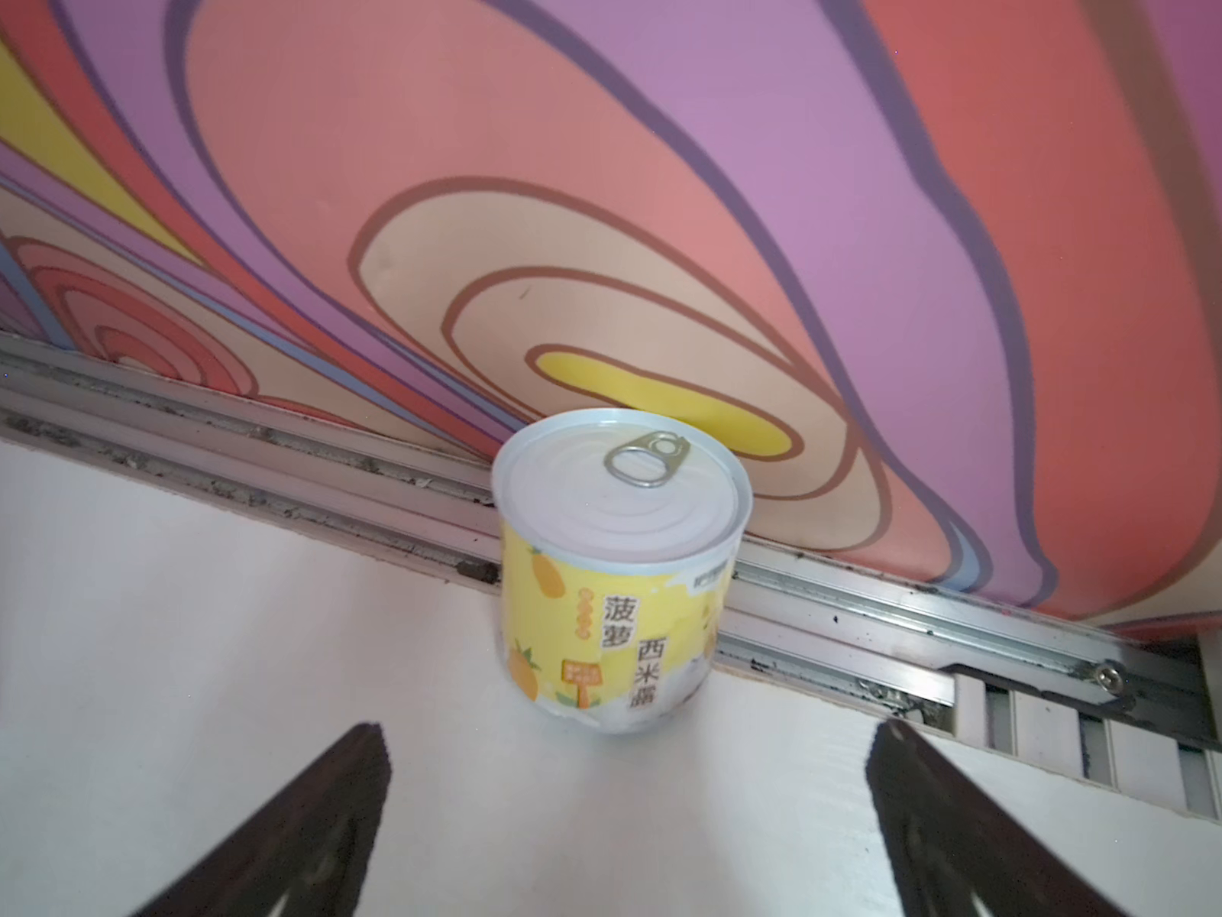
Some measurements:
### How wide is the yellow can, for grasping purposes?
Roughly 6.3 cm.

